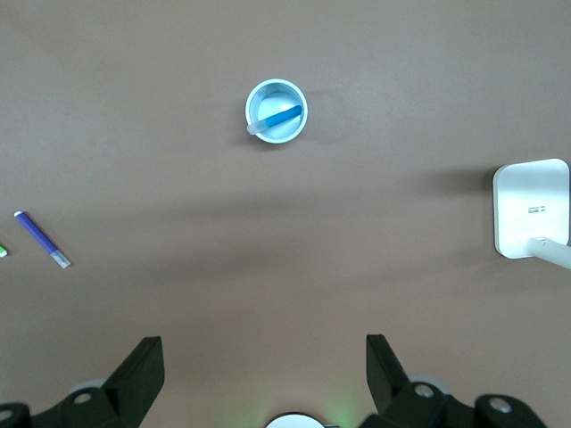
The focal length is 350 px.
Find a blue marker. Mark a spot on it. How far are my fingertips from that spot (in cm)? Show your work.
Where the fingertips would meet: at (264, 341), depth ≈ 16.4 cm
Blue marker: at (27, 222), depth ≈ 63.3 cm
Forward = object depth − fingertip depth = 63.3 − 16.4 = 46.9 cm
Right of the fingertips ≈ -47.1 cm
Down from the fingertips ≈ -4.7 cm
Distance = √(forward² + right² + down²) = √(46.9² + (-47.1)² + (-4.7)²) = 66.6 cm
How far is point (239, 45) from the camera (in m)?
0.569
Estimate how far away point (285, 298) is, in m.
0.658
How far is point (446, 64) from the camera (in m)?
0.566
